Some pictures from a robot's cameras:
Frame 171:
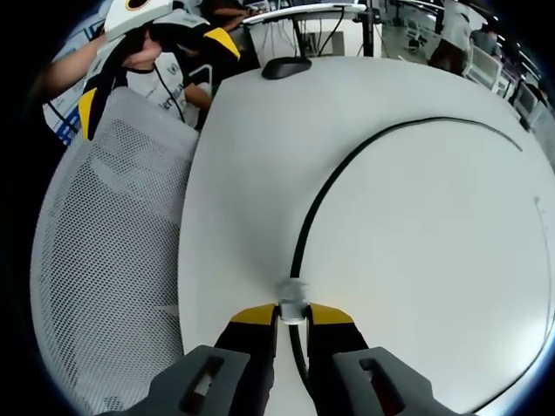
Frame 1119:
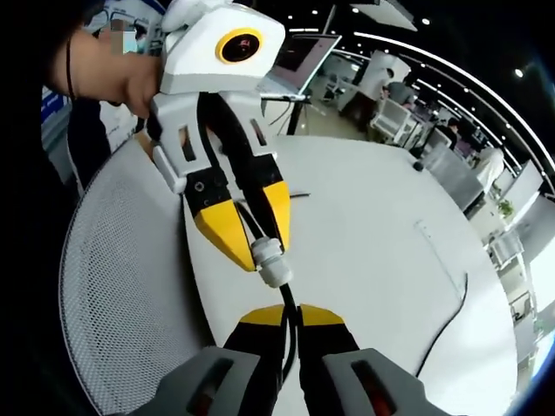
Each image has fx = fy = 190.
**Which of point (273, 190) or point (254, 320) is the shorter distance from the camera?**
Point (254, 320).

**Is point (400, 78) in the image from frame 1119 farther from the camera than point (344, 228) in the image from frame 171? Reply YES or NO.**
YES.

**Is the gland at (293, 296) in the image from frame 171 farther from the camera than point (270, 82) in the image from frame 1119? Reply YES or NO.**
NO.

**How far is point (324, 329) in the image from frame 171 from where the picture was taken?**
2.8 inches.

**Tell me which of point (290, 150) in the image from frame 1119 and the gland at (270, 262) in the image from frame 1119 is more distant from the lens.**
Point (290, 150) in the image from frame 1119.

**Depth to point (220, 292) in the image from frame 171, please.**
5.4 inches.

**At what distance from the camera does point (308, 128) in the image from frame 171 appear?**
7.8 inches.

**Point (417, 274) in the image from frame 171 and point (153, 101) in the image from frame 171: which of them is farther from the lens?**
Point (153, 101) in the image from frame 171.

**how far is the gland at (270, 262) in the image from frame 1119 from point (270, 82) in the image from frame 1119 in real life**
26.3 inches.

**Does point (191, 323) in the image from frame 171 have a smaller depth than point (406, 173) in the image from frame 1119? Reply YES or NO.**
YES.

